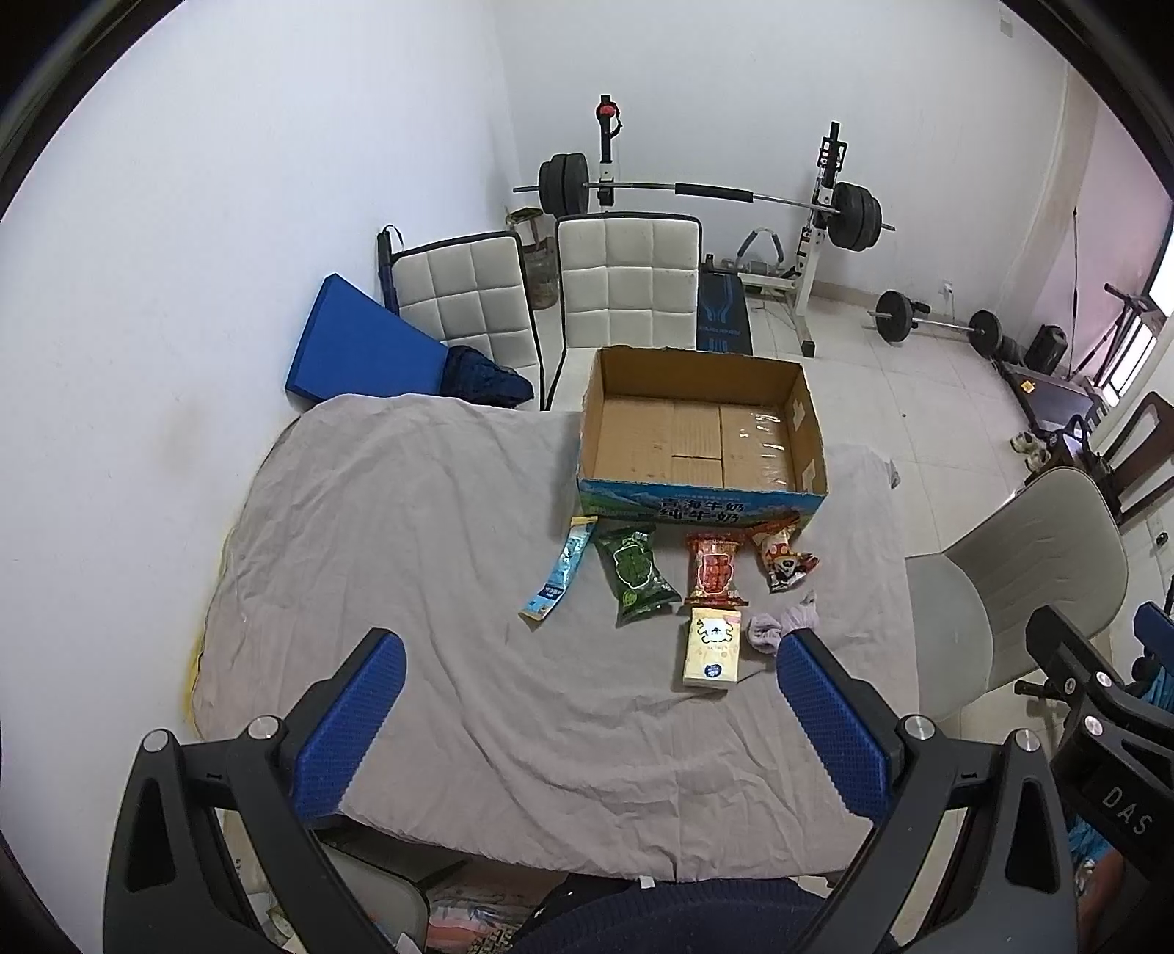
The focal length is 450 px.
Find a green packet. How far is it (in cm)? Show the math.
Location: (633, 577)
Edges: (626, 527), (649, 615)
Span in pixels = sqrt((649 - 626)^2 + (615 - 527)^2) = 91 px
Physical span: about 11.8 cm
Distance from the camera = focal length * physical span / span in pixels = 450 * 11.8 / 91 = 58.4 cm
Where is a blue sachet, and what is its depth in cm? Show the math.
Location: (560, 580)
Edges: (531, 622), (592, 516)
Span in pixels = sqrt((592 - 531)^2 + (622 - 516)^2) = 122 px
Physical span: about 16.5 cm
Distance from the camera = focal length * physical span / span in pixels = 450 * 16.5 / 122 = 60.9 cm
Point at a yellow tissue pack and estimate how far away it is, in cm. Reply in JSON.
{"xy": [710, 650], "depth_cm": 48.3}
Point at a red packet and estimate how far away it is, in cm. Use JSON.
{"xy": [714, 571], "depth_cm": 55.6}
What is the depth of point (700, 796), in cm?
42.1
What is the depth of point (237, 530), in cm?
62.7
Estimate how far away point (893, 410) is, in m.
1.626
